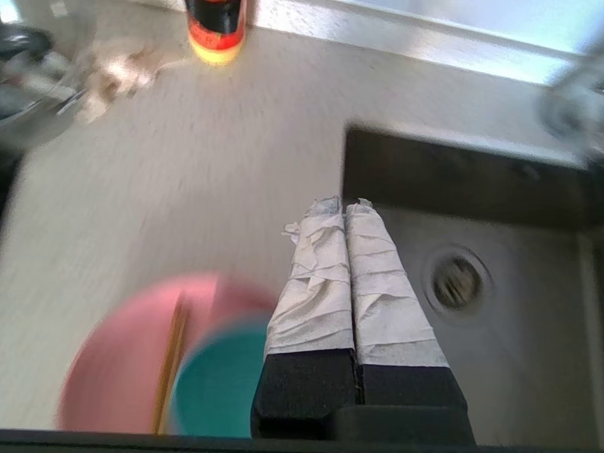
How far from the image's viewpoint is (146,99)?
351mm

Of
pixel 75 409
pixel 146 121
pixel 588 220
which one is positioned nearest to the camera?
pixel 75 409

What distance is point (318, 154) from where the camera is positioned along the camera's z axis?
379mm

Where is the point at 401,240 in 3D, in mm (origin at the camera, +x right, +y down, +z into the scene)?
(149, 20, 613)

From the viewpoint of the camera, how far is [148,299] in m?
0.285

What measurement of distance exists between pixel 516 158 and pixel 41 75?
0.454 metres

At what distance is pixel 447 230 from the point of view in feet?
2.054

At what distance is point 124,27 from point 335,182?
23.0 centimetres

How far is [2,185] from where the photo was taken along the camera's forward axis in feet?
0.979

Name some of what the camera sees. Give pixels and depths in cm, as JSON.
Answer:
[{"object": "plate", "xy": [116, 364], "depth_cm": 27.5}]

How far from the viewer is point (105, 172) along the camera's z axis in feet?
1.063

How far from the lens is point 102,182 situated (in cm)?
32.1

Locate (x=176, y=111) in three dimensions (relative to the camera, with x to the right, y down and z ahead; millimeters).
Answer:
(-108, -100, 355)

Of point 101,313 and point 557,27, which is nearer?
point 101,313

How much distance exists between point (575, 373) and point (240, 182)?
0.594 m

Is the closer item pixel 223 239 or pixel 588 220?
pixel 223 239

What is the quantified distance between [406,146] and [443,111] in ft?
0.172

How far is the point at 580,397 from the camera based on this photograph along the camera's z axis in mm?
605
